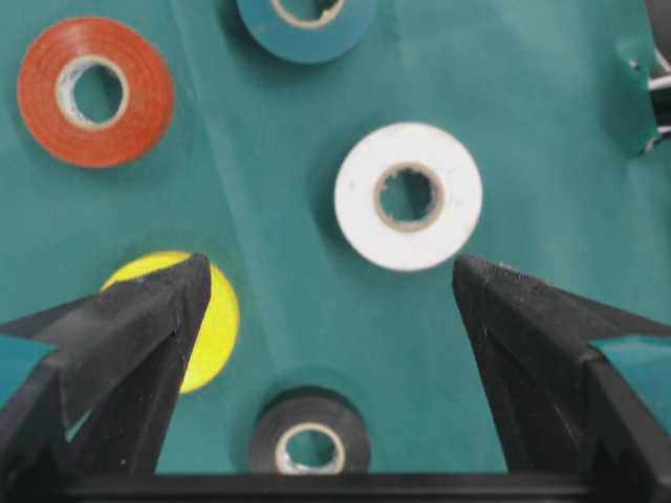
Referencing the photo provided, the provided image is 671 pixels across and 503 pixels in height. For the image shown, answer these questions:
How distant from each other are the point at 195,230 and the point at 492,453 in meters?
0.21

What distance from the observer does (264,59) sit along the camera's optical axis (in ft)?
1.17

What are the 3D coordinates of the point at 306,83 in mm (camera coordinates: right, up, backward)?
(-11, 88, -359)

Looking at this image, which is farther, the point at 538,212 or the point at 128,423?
the point at 538,212

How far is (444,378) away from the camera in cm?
38.0

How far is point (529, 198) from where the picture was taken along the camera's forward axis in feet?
1.21

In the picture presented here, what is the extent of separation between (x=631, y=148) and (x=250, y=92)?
0.21m

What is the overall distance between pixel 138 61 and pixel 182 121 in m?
0.04

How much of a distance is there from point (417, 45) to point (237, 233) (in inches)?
5.54

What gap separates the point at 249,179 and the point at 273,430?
0.450ft

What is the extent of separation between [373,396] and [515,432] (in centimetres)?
25.7

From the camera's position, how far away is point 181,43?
355mm

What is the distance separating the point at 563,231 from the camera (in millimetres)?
371

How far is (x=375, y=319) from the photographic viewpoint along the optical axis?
14.77 inches

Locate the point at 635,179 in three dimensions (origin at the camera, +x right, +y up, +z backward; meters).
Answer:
(0.171, 0.037, -0.369)

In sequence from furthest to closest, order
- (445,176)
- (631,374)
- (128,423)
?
(445,176) > (128,423) > (631,374)

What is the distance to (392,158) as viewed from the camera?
34.6 centimetres

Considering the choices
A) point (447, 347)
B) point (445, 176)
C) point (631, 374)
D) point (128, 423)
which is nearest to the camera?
point (631, 374)

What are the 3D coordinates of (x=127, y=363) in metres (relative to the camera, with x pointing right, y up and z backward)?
(-0.034, -0.020, -0.112)

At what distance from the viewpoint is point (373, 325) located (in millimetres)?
376

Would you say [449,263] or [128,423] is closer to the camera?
[128,423]

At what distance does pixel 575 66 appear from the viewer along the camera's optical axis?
361 mm

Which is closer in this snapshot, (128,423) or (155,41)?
(128,423)
